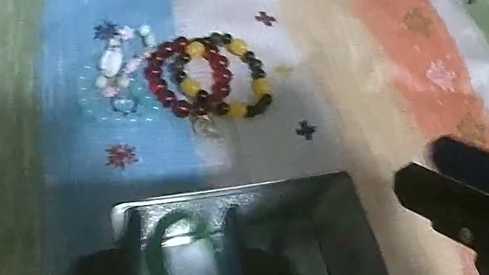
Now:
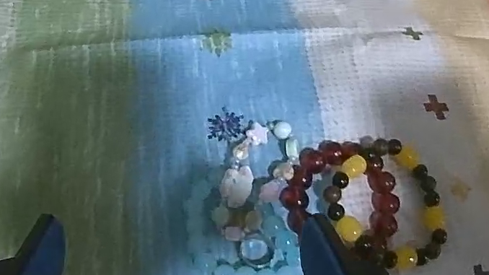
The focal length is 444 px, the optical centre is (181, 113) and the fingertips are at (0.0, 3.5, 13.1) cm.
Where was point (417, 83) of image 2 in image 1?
[251, 4]
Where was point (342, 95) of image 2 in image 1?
[190, 10]
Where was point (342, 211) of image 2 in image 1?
[185, 75]
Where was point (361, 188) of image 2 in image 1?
[201, 63]
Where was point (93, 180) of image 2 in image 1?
[12, 66]
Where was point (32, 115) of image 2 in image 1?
out of view
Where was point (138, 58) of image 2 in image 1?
out of view
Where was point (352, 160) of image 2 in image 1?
[192, 45]
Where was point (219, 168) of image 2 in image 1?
[100, 55]
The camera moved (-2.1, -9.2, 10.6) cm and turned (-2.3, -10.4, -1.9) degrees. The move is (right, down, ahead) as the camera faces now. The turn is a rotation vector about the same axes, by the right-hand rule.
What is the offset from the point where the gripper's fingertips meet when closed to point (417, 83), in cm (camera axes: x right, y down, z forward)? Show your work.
In image 1: (251, 4)
Lens distortion: large, but it has little effect on this depth
With the camera's turn undone = (251, 4) rotated by (2.3, 10.4, 1.9) degrees = (342, -17)
Parallax in y = -17 - 83 = -100 px
Pixels from centre = -17 - 113 = -130 px
Depth = (focal length × move down - pixels from centre × move ahead) / parallax = (444 × (-9.2) - (-130) × 10.6) / (-100) = (-4084.8 - (-1378)) / (-100) = -2706.8 / (-100) = 27.1 cm
Right of the camera ≈ 16.0 cm
Down from the camera ≈ -2.0 cm
From the fingertips = (right, down, depth) - fingertips = (16.0, -2.0, 27.1) - (0.0, 3.5, 13.1) = (16.0, -5.5, 14.0) cm
Between the fingers? no
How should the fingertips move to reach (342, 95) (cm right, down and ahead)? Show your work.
In image 1: (190, 10)
Lens distortion: small
With the camera's turn undone = (190, 10) rotated by (2.3, 10.4, 1.9) degrees = (276, -10)
Parallax in y = -10 - 95 = -105 px
Pixels from centre = -10 - 113 = -123 px
Depth = (focal length × move down - pixels from centre × move ahead) / parallax = (444 × (-9.2) - (-123) × 10.6) / (-105) = (-4084.8 - (-1303.8)) / (-105) = -2781 / (-105) = 26.5 cm
Right of the camera ≈ 10.0 cm
Down from the camera ≈ -1.1 cm
From the fingertips = (right, down, depth) - fingertips = (10.0, -1.1, 26.5) - (0.0, 3.5, 13.1) = (10.0, -4.6, 13.4) cm
Between the fingers? no
